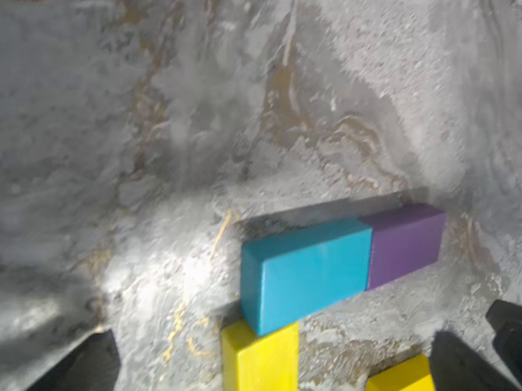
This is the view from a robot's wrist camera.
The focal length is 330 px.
**Looking at the gripper, is the teal block at <306, 275> off to its left or its right?
A: left B: right**
B

**In the direction the gripper is pointing, how far off is the teal block at <306, 275>?
A: 3.6 centimeters B: 2.3 centimeters**
A

